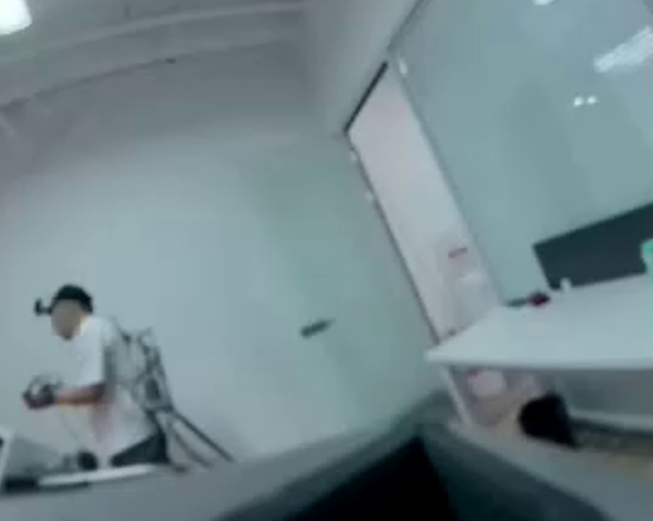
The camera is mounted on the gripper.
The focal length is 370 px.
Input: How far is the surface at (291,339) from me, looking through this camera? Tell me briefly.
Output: Roughly 261 cm.
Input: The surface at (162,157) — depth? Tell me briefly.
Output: 279 cm from the camera.
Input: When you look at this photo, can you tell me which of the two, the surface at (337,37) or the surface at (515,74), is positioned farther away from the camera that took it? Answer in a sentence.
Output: The farther one is the surface at (337,37).
